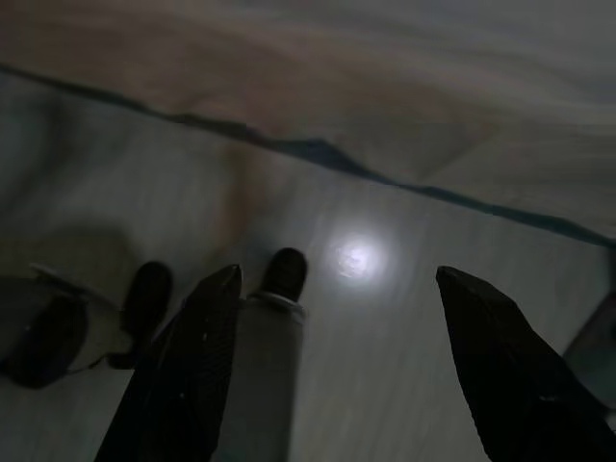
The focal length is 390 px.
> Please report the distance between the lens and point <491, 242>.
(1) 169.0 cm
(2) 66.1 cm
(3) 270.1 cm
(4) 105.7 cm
(2) 66.1 cm
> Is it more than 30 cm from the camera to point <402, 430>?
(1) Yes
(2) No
(1) Yes
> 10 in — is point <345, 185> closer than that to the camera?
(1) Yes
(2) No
(2) No
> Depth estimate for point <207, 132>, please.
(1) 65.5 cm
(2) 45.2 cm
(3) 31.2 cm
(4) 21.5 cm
(1) 65.5 cm
